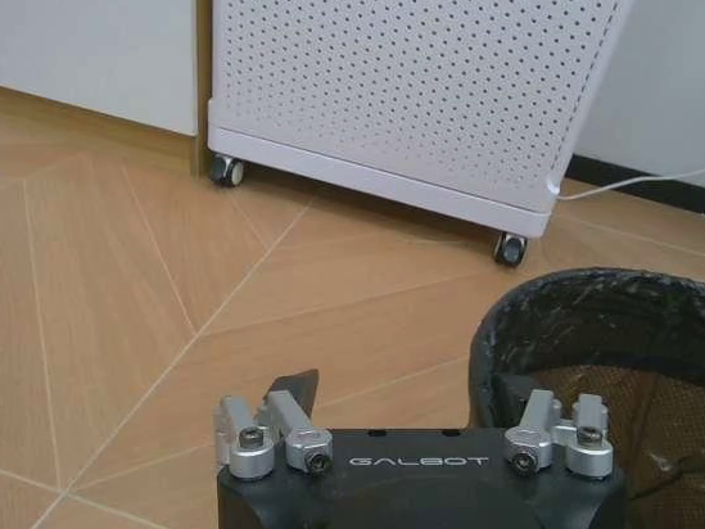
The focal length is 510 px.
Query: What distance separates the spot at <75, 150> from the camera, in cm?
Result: Approx. 84.5 cm.
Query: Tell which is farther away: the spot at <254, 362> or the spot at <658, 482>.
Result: The spot at <254, 362>.
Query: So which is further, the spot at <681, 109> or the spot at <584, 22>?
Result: The spot at <681, 109>.
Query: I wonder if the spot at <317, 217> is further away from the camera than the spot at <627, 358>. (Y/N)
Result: Y.
